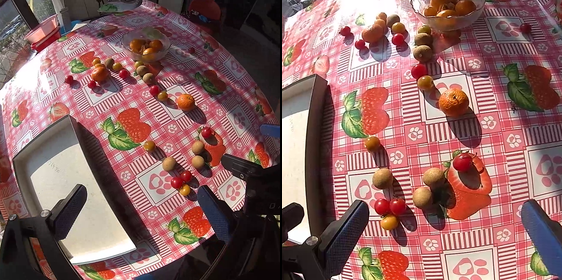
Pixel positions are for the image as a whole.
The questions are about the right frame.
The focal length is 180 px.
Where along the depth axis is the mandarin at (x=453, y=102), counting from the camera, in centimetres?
20.7
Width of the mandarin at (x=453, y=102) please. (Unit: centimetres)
3.8
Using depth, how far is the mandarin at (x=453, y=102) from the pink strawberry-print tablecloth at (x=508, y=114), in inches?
3.1
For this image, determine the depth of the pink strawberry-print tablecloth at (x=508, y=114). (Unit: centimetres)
22.9
